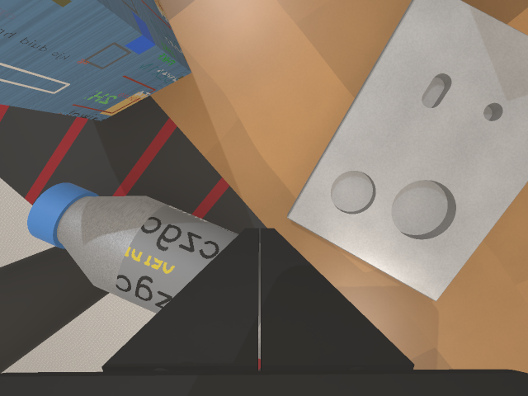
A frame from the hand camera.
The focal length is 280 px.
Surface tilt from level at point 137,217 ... 56°
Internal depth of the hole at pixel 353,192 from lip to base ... 6 mm
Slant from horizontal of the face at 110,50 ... 90°
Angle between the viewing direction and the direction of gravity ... 11°
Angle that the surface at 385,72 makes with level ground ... 0°
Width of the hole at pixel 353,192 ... 21 mm
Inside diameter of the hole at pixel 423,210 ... 29 mm
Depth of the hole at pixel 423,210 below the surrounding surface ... 7 mm
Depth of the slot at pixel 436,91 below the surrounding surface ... 6 mm
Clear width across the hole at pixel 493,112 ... 8 mm
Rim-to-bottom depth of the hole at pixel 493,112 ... 7 mm
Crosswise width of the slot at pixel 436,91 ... 8 mm
